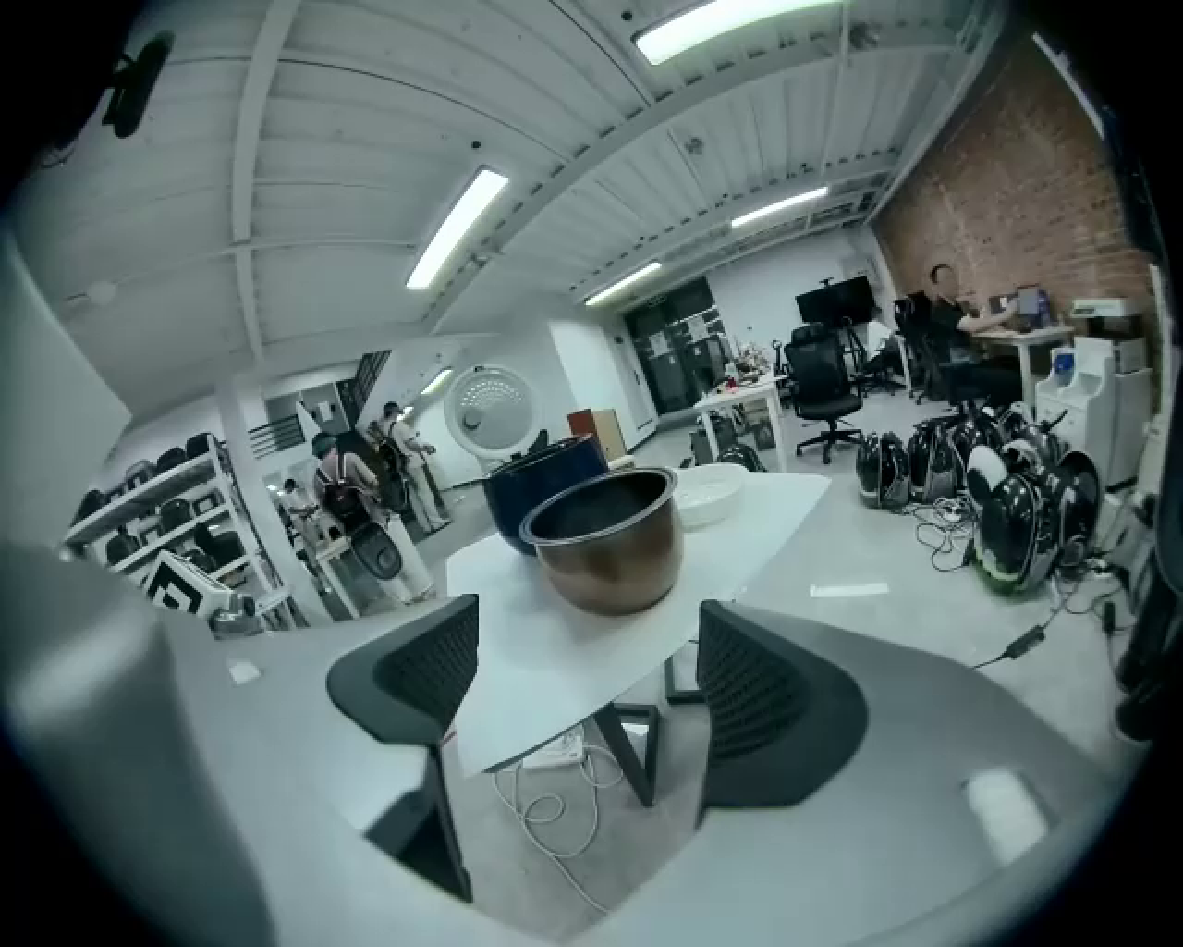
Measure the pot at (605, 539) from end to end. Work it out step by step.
Actual span ≈ 18.5 cm
Endpoints: (538, 555), (681, 534)
Apparent span = sqrt((681 - 538)^2 + (555 - 534)^2) = 145 px
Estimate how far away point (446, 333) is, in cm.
339.5
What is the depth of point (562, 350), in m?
3.782
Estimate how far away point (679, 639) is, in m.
0.278
